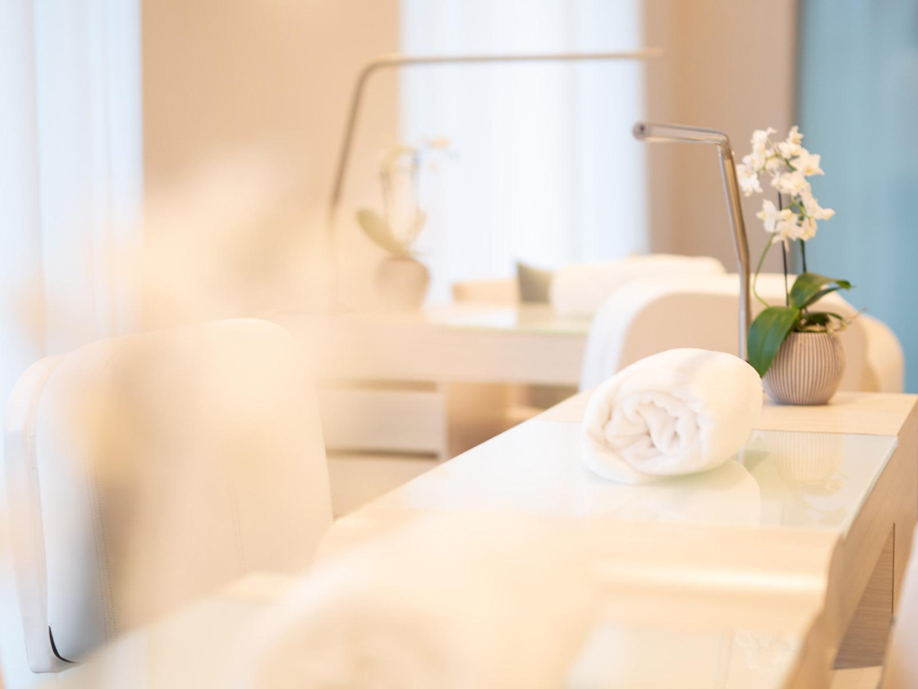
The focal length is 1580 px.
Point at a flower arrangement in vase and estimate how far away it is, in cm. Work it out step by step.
Location: (794, 324)
Edge pixels: (770, 130), (806, 403)
Apparent size = sqrt((806 - 770)^2 + (403 - 130)^2) = 275 px
Real size ≈ 41.3 cm
Distance from the camera = focal length * real size / apparent size = 1580 * 41.3 / 275 = 237.3 cm
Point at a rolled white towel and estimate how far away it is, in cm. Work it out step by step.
Location: (671, 416)
Edge pixels: (582, 453), (760, 384)
Apparent size = sqrt((760 - 582)^2 + (453 - 384)^2) = 191 px
Real size ≈ 22.1 cm
Distance from the camera = focal length * real size / apparent size = 1580 * 22.1 / 191 = 182.8 cm
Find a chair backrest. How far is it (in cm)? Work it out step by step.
Location: (158, 477)
Edge pixels: (20, 592), (302, 357)
Apparent size = sqrt((302 - 20)^2 + (592 - 357)^2) = 367 px
Real size ≈ 43.3 cm
Distance from the camera = focal length * real size / apparent size = 1580 * 43.3 / 367 = 186.4 cm
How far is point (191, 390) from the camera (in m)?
1.934
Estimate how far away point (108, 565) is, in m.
1.782
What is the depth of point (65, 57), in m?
2.537
